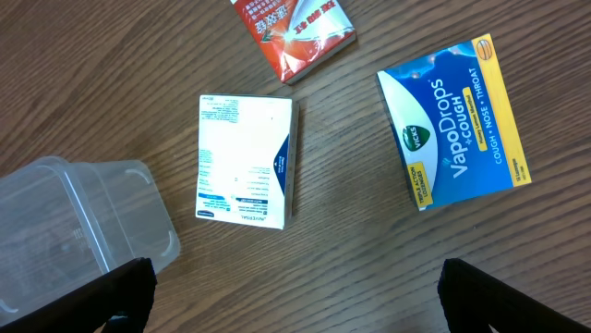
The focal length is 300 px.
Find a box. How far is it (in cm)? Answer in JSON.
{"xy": [456, 135], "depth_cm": 21.9}
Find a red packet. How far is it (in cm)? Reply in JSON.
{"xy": [302, 29], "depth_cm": 23.4}
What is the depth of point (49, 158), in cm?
21.8
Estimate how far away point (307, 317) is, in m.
0.294
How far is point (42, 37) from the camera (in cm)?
32.7
